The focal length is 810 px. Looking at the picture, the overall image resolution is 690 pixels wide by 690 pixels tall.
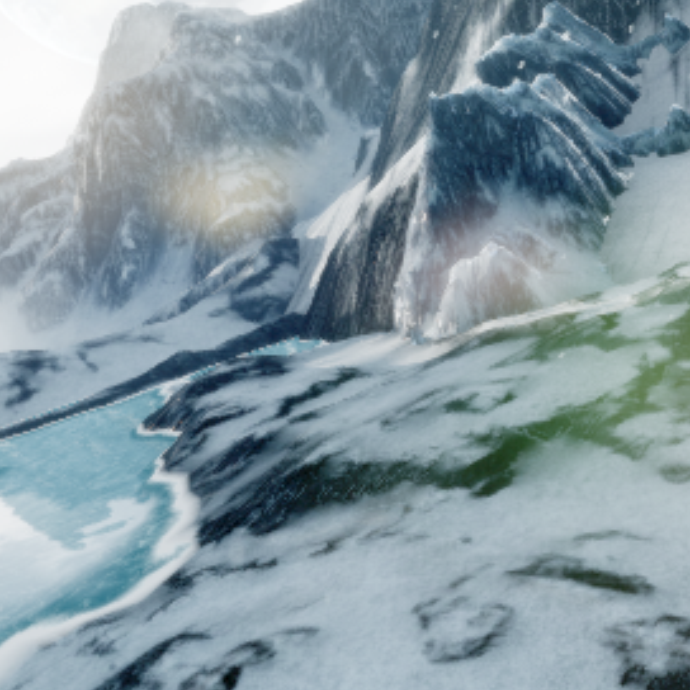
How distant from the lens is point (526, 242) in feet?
77.5

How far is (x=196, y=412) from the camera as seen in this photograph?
22914 millimetres

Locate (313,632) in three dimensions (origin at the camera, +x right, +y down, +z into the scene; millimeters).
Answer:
(-296, 2604, 8020)

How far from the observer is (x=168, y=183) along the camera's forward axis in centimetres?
6659

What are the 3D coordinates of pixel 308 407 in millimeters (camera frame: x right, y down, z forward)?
(-893, 1375, 20078)

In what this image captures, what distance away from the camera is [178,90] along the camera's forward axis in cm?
7067

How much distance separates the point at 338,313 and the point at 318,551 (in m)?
22.1

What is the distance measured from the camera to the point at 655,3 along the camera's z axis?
35954 mm

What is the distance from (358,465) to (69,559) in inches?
241

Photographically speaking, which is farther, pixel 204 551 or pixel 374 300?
pixel 374 300

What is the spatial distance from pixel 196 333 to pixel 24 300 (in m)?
31.4

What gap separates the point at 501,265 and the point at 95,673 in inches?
635

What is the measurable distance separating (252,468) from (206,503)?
108 centimetres

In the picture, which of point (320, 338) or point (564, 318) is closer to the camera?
point (564, 318)

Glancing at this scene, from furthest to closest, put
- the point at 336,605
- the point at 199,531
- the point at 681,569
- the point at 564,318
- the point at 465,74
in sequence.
the point at 465,74, the point at 564,318, the point at 199,531, the point at 336,605, the point at 681,569

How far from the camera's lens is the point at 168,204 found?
217ft

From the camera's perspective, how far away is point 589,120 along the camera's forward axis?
99.0 ft

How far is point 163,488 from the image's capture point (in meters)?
17.3

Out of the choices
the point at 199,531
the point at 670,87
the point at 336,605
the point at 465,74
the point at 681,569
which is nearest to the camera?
the point at 681,569

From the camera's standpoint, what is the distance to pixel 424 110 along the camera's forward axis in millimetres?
42311

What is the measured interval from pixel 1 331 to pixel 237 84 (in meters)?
29.4

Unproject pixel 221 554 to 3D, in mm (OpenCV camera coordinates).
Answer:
(-1701, 2794, 11748)

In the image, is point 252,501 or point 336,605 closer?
point 336,605
